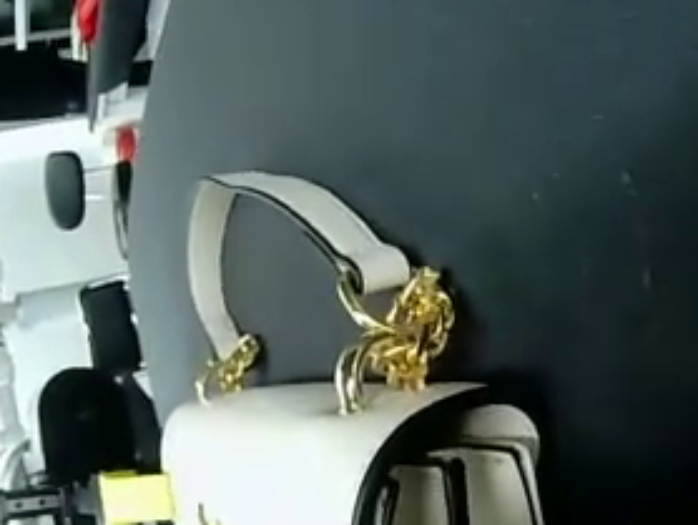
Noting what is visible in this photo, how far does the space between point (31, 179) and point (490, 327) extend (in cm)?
350.0

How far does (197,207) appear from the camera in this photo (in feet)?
0.850

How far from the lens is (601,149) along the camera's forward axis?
8.4 centimetres

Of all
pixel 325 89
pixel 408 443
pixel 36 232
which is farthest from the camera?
pixel 36 232

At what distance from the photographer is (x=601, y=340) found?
0.287 ft

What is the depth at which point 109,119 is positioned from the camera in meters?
1.112

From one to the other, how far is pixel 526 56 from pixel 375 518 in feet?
0.309

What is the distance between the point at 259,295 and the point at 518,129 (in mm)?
162

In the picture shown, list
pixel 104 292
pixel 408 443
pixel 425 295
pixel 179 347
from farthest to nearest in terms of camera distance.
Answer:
pixel 104 292, pixel 179 347, pixel 425 295, pixel 408 443

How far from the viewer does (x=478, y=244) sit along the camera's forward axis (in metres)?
0.114

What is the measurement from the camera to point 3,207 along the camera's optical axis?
2.771 m

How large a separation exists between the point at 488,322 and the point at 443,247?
0.072 ft

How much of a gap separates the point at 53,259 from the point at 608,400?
3.278 m

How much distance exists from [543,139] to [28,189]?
3479 mm

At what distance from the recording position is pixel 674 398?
0.243 feet

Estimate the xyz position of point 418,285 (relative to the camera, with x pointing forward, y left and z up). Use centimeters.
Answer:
(12.7, -1.7, -0.5)

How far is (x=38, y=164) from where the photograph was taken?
2.964m

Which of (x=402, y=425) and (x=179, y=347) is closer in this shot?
(x=402, y=425)

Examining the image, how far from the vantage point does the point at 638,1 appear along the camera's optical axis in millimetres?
72

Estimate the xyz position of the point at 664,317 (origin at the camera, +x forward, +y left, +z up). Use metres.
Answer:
(0.076, -0.051, -0.007)

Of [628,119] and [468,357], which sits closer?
[628,119]

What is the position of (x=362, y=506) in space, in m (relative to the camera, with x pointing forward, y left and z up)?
(0.090, -0.003, -0.045)

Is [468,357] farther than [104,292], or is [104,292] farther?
[104,292]
